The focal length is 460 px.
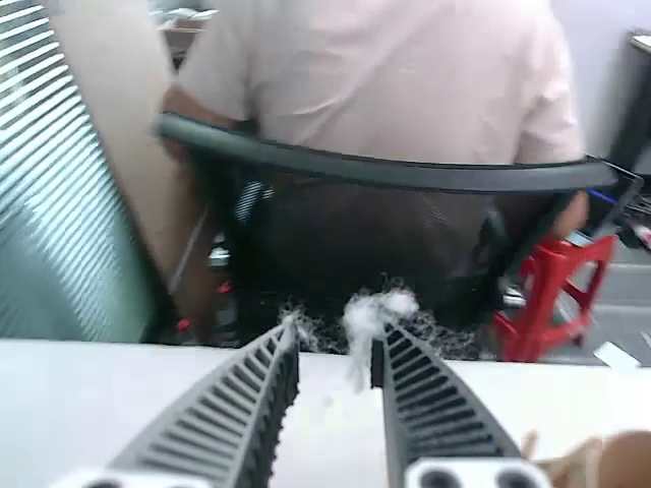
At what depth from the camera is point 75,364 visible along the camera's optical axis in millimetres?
450

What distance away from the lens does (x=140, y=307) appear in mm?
1123

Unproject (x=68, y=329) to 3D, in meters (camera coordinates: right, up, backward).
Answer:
(-0.510, -0.170, -0.913)

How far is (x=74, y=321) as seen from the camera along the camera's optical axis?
929 millimetres

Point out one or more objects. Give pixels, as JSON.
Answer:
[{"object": "office chair", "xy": [406, 204]}]

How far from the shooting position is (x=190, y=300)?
4.067 feet

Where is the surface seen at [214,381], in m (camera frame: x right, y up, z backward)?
(-0.024, -0.030, -0.099)

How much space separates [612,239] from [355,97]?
1.020m

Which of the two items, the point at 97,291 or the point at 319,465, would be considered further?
the point at 97,291

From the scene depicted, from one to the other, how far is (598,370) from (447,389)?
465mm

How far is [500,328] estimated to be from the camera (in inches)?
53.72

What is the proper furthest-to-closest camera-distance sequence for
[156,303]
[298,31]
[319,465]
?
[156,303] > [298,31] > [319,465]

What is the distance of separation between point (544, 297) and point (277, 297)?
0.831 meters

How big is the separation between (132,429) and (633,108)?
224.7 centimetres

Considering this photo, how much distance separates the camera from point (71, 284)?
35.90 inches

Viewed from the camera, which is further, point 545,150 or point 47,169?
point 47,169

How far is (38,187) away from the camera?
808 millimetres

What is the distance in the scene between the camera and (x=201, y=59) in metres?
0.557
